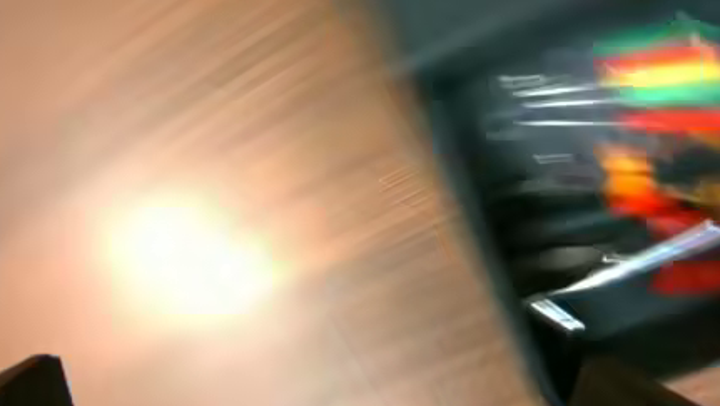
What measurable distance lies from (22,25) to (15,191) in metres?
0.124

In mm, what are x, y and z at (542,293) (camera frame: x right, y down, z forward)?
(104, 52, 319)

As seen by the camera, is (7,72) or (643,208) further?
(7,72)

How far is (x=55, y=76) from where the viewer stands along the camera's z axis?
380mm

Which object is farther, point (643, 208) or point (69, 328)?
point (69, 328)

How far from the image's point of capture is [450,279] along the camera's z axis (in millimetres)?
336

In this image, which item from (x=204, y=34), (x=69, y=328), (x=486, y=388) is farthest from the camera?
(x=69, y=328)

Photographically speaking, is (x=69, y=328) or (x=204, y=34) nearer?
(x=204, y=34)

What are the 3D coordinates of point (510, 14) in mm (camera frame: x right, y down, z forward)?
(68, -87, 250)

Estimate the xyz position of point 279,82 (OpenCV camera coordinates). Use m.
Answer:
(-0.053, -0.079, 0.351)

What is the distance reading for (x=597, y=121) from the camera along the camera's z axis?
302 millimetres

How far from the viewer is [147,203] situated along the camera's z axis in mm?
370

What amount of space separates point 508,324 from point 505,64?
0.151m

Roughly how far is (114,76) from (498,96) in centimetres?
26.1

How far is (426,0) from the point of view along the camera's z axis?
26.5 centimetres

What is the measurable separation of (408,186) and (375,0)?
0.114 m

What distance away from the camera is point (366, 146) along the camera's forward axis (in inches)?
13.49

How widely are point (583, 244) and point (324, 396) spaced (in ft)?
0.603

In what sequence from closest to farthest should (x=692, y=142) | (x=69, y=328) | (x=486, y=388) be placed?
(x=692, y=142) < (x=486, y=388) < (x=69, y=328)

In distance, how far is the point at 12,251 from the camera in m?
0.390

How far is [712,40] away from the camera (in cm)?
29.2

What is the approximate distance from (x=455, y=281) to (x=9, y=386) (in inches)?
11.12

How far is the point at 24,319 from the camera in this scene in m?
0.390
